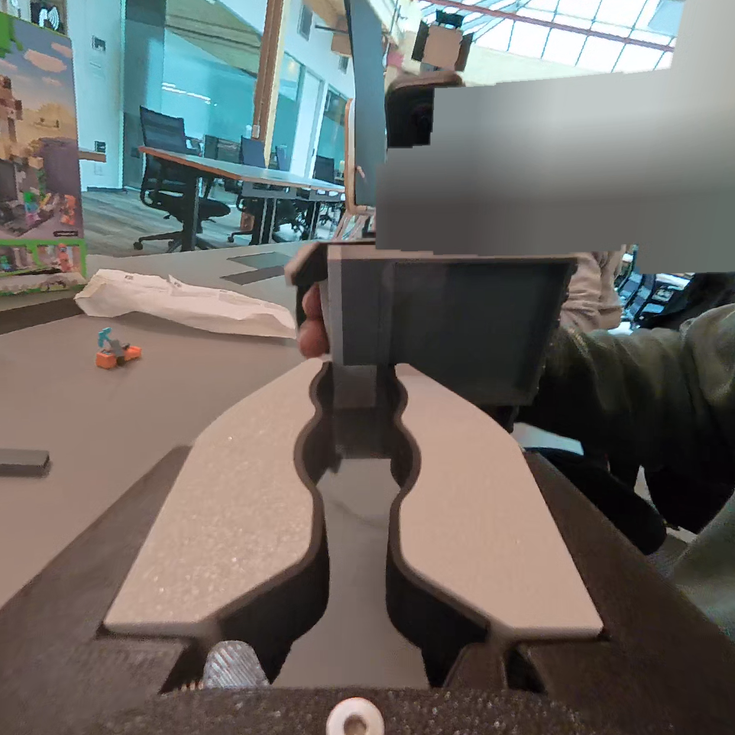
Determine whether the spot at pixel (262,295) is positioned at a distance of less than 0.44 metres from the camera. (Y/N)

N.

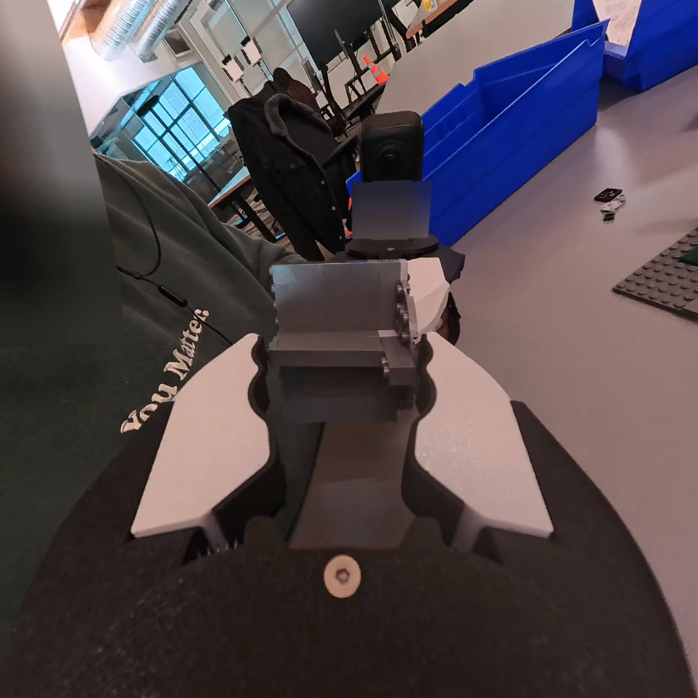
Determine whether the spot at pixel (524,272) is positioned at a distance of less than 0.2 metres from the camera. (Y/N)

N.

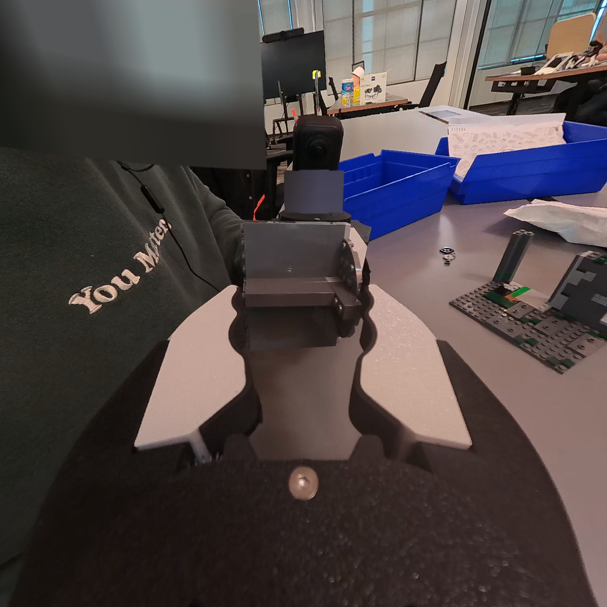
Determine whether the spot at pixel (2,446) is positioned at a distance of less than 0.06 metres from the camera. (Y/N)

N.

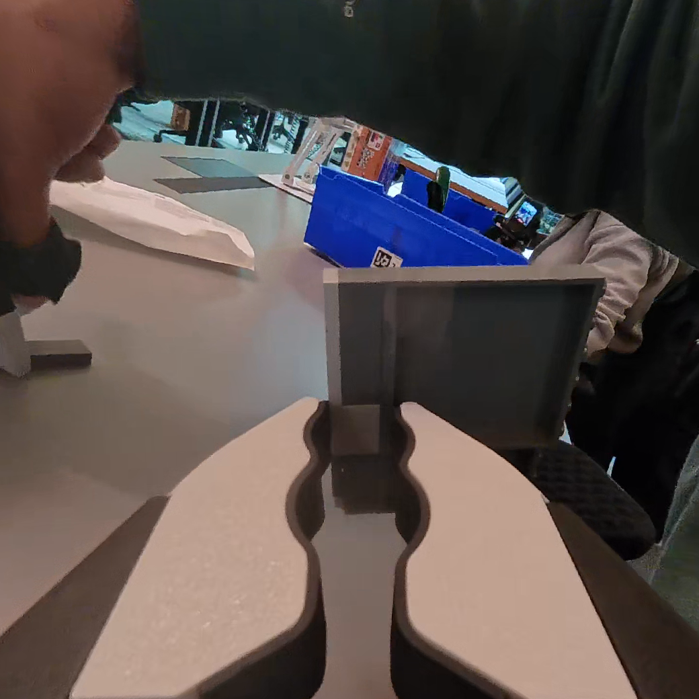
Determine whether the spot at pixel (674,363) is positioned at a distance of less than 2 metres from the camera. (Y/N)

Y.

